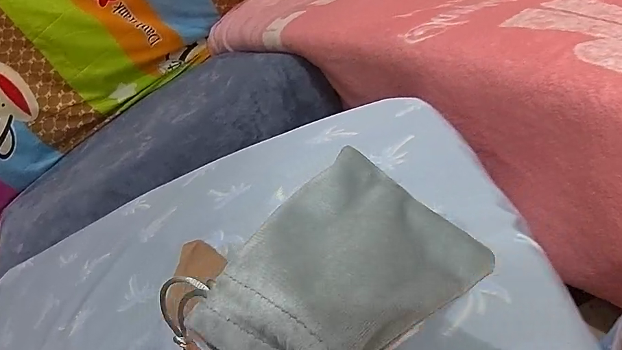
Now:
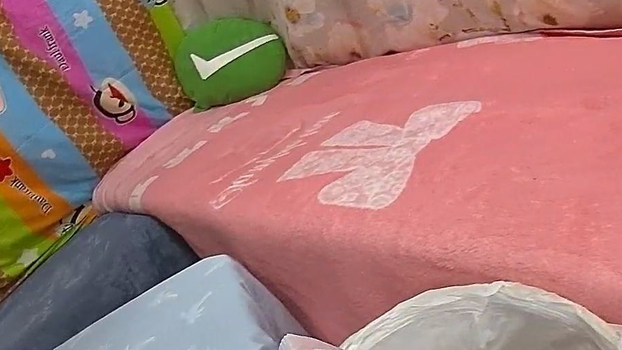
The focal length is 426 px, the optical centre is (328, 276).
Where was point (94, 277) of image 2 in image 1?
[211, 113]
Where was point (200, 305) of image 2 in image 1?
[398, 149]
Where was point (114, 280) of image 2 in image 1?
[237, 119]
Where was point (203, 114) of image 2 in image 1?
out of view
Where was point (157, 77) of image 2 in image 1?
out of view
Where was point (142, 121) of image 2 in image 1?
out of view
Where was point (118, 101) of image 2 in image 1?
out of view
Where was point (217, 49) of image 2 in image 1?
out of view
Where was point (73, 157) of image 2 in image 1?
out of view
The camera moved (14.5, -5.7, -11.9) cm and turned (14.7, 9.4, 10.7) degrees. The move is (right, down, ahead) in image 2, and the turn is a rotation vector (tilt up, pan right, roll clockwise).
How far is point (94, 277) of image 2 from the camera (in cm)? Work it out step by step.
In image 1: (211, 113)
Lens distortion: too large to triangulate
Depth by eye ≈ 79.7 cm
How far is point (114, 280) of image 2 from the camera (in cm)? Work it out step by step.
In image 1: (237, 119)
Lens distortion: too large to triangulate
Depth by eye ≈ 80.9 cm
